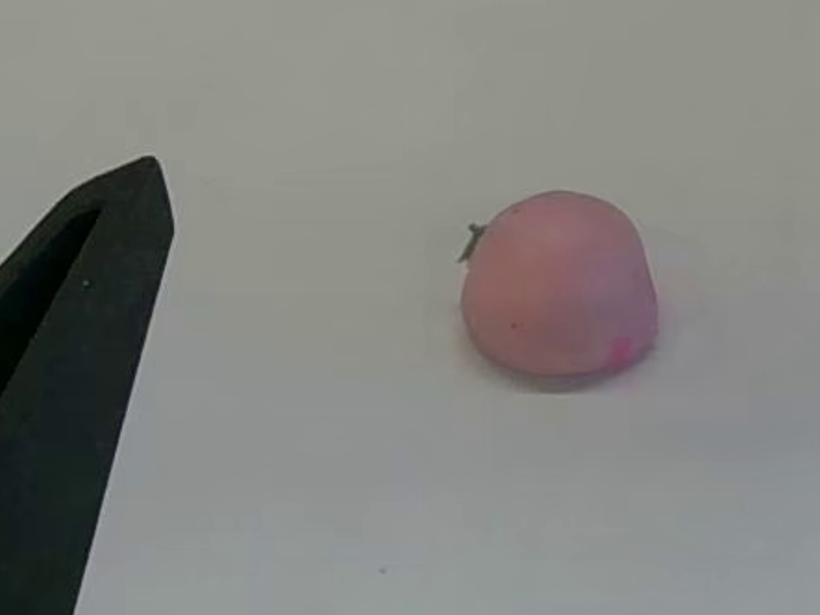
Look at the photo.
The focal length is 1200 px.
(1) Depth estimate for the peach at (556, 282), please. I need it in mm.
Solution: 345
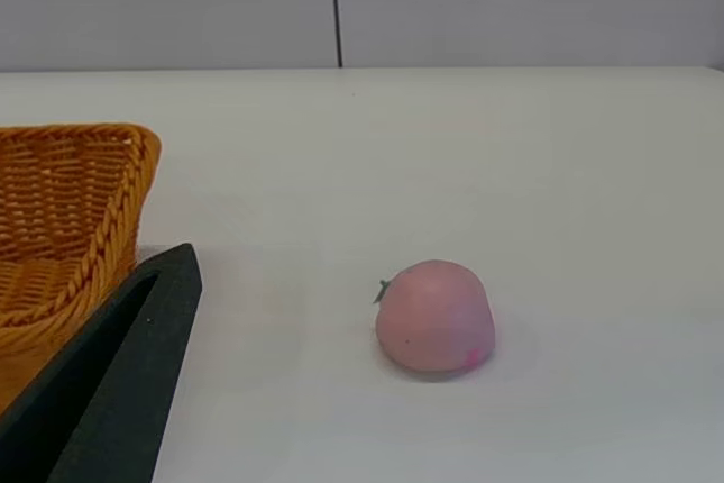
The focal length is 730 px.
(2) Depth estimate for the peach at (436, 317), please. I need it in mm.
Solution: 345
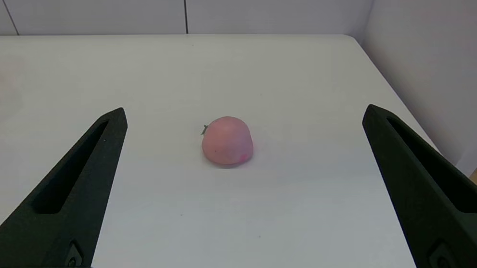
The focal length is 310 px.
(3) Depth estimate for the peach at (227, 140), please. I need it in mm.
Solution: 345
